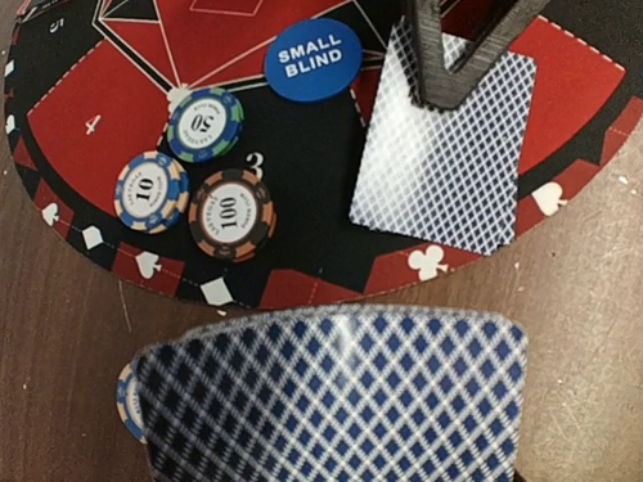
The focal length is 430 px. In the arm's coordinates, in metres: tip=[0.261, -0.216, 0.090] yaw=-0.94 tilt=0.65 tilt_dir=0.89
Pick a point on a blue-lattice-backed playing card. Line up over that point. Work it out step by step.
Blue-lattice-backed playing card: at (355, 415)
Spot straight below the gripper: (353, 456)
Gap right in the image ≈ 0.007 m
Gap up in the image ≈ 0.017 m
Image right, in the arm's axes = (cos(yaw), sin(yaw)) = (cos(-0.94), sin(-0.94)) = (0.590, -0.808)
Image up, in the arm's axes = (-sin(yaw), cos(yaw)) = (0.808, 0.590)
Move = gap right × image right + gap up × image up = 0.007 × (0.590, -0.808) + 0.017 × (0.808, 0.590) = (0.018, 0.004) m
Target = tip + move = (0.261, -0.216) + (0.018, 0.004) = (0.279, -0.212) m
Distance to move = √(0.018² + 0.004²) = 0.018 m
Already lined up (within 0.02 m)? 0.018 < 0.02, so yes
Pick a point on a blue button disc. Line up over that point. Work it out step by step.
Blue button disc: at (315, 58)
Spot straight below the gripper: (353, 456)
Gap right in the image ≈ -0.031 m
Gap up in the image ≈ 0.154 m
Image right, in the arm's axes = (cos(yaw), sin(yaw)) = (cos(-0.94), sin(-0.94)) = (0.590, -0.808)
Image up, in the arm's axes = (-sin(yaw), cos(yaw)) = (0.808, 0.590)
Move = gap right × image right + gap up × image up = -0.031 × (0.590, -0.808) + 0.154 × (0.808, 0.590) = (0.106, 0.116) m
Target = tip + move = (0.261, -0.216) + (0.106, 0.116) = (0.367, -0.100) m
Distance to move = √(0.106² + 0.116²) = 0.157 m
Already lined up (within 0.02 m)? 0.157 ≥ 0.02, so no
